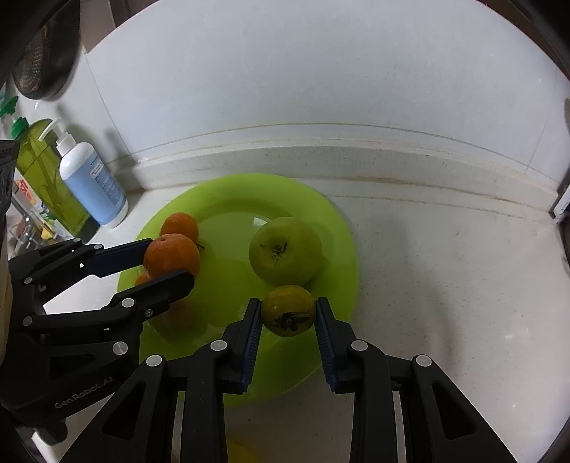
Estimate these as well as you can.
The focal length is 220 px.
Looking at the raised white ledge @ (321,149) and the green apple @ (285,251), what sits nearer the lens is the green apple.
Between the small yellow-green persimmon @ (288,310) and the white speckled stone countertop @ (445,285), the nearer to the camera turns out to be the small yellow-green persimmon.
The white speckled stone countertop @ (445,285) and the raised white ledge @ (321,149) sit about 7.1 in from each other.
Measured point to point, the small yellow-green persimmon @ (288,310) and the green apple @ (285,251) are 1.6 in apart.
